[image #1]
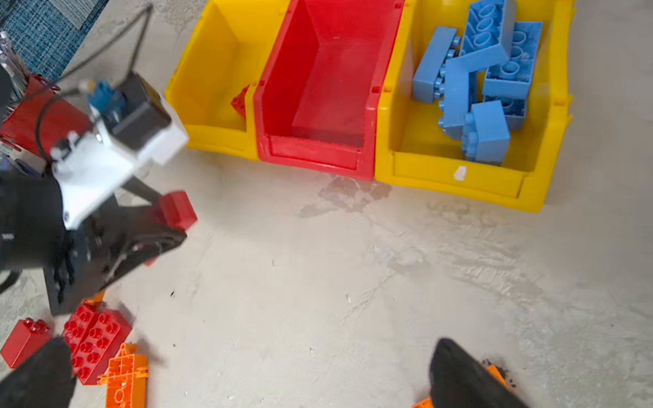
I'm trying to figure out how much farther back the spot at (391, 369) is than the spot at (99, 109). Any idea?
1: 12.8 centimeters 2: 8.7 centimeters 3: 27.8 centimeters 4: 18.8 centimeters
1
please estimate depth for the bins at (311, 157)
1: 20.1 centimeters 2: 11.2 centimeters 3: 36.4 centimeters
3
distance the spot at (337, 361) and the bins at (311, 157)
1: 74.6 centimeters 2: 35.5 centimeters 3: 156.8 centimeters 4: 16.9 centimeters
4
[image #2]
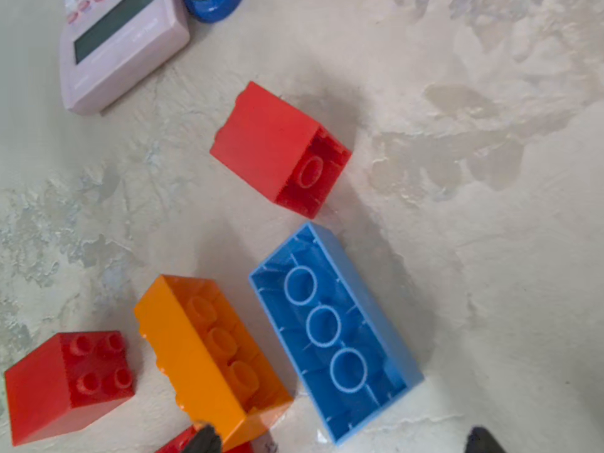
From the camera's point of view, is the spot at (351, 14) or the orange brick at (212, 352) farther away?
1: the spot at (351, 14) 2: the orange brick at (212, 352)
1
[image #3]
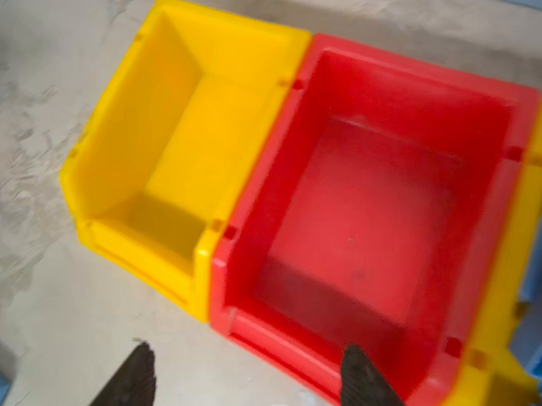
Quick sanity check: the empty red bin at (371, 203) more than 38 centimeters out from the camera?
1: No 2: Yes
1
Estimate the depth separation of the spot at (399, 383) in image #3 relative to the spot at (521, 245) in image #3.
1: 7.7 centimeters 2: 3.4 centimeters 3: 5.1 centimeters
2
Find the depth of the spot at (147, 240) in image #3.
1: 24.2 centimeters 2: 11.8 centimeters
1
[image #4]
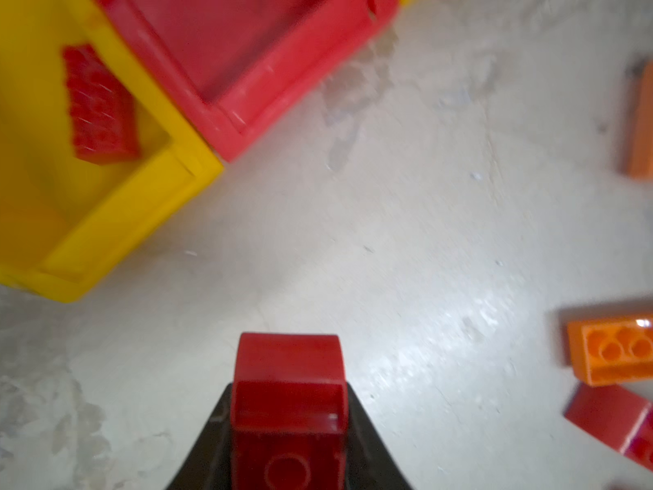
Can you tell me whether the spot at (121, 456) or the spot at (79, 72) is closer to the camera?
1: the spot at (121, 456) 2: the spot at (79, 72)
2
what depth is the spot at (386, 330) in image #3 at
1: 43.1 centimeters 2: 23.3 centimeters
2
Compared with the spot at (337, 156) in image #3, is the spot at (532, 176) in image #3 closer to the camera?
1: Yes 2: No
1
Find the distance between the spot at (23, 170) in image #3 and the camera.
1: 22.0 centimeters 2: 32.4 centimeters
2
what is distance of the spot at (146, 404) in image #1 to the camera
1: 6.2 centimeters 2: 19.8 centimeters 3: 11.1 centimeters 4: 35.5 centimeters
4
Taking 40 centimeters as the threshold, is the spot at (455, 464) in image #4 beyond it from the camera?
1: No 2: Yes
1
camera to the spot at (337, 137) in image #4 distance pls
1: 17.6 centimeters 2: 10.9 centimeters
1
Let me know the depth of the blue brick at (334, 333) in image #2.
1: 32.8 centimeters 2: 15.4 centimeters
2
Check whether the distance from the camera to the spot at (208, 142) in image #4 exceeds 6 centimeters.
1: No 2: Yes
2
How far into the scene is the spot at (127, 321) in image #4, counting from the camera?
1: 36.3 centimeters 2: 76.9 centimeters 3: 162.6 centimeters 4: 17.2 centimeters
4
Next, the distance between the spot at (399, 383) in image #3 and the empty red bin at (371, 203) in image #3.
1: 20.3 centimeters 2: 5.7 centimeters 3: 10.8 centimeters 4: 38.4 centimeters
3
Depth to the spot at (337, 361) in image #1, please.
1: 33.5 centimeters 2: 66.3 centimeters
1
